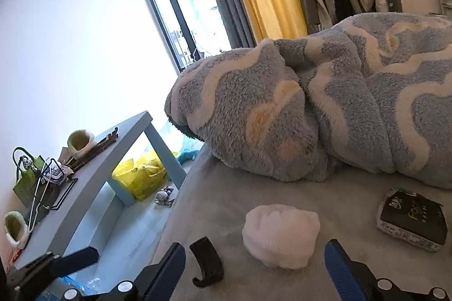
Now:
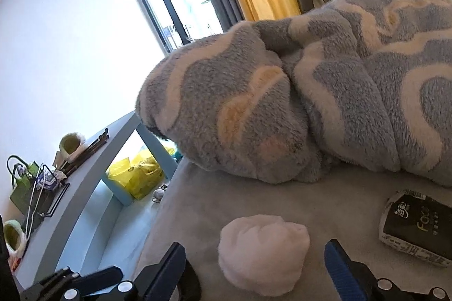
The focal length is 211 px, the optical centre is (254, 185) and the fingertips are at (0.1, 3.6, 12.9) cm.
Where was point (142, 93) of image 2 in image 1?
[174, 94]
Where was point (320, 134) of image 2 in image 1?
[328, 140]
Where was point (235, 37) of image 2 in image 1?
[262, 54]
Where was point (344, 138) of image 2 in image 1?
[347, 143]
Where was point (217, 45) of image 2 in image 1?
[247, 59]
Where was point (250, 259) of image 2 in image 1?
[272, 236]
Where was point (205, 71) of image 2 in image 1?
[238, 81]
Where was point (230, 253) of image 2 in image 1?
[254, 232]
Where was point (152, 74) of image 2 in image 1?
[183, 78]
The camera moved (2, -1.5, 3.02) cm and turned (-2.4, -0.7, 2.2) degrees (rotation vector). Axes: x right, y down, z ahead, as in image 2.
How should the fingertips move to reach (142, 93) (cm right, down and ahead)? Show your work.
In image 1: (174, 94)
Lens distortion: too large to triangulate
Depth by eye ≈ 17.1 cm
Right of the camera ≈ -10.9 cm
Down from the camera ≈ -9.1 cm
Offset = (right, down, depth) - fingertips = (-10.9, -9.1, 17.1) - (0.1, 3.6, 12.9) = (-11.0, -12.7, 4.2) cm
Between the fingers? no
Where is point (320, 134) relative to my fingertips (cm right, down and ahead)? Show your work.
In image 1: (328, 140)
Lens distortion: too large to triangulate
Depth by eye ≈ 16.6 cm
Right of the camera ≈ 5.4 cm
Down from the camera ≈ -4.2 cm
Offset = (right, down, depth) - fingertips = (5.4, -4.2, 16.6) - (0.1, 3.6, 12.9) = (5.3, -7.8, 3.7) cm
Between the fingers? no
